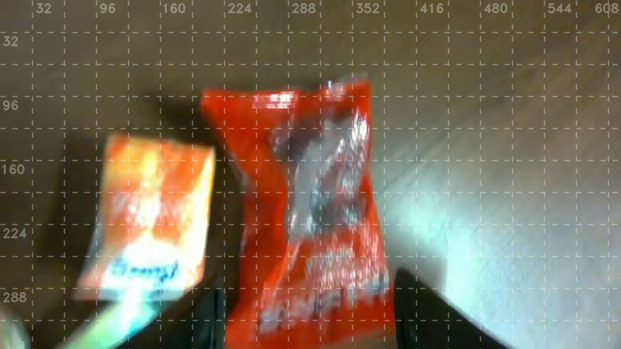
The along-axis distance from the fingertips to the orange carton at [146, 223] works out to 56mm.
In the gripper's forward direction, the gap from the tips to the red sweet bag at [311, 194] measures 85mm.
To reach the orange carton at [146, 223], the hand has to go left.
